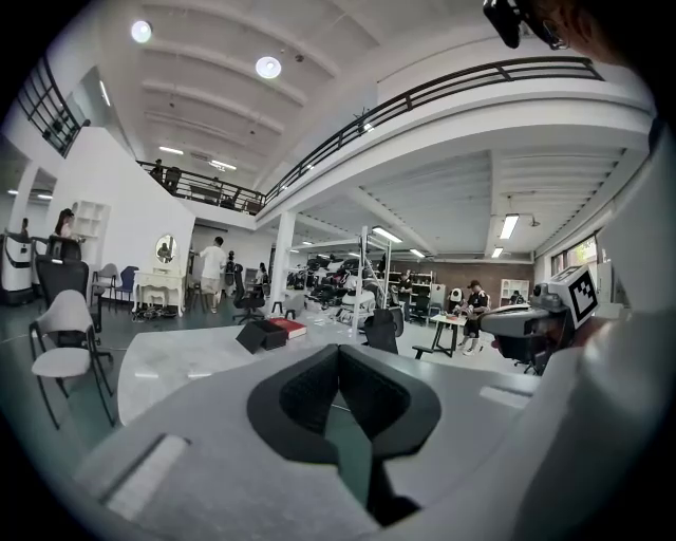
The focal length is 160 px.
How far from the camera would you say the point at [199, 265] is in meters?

4.28

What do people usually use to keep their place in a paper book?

A bookmark

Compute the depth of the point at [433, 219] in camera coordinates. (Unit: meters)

3.26

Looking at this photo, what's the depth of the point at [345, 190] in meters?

2.26

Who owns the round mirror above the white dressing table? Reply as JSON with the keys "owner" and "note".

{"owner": null, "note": "The photo can't show who owns the mirror."}

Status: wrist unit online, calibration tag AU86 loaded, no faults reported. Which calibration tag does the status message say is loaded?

The loaded calibration tag is AU86.

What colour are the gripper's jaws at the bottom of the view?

Black

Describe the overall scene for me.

This is a wide fisheye view of a large, bright indoor workspace with white walls and an upper level behind dark railings. There are tables, chairs and various pieces of equipment around the room, and several people are in the background. A gripper is in the foreground, over a pale tabletop.

